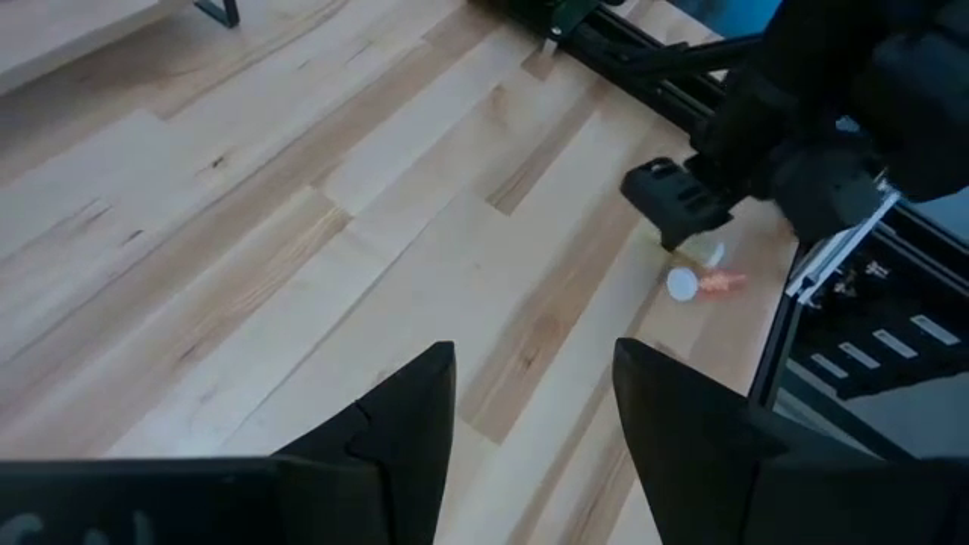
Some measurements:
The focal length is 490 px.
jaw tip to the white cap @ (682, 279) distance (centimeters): 33.2
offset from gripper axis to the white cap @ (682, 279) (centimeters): 14.8 right, then 8.4 down
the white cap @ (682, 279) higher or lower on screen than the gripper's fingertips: higher
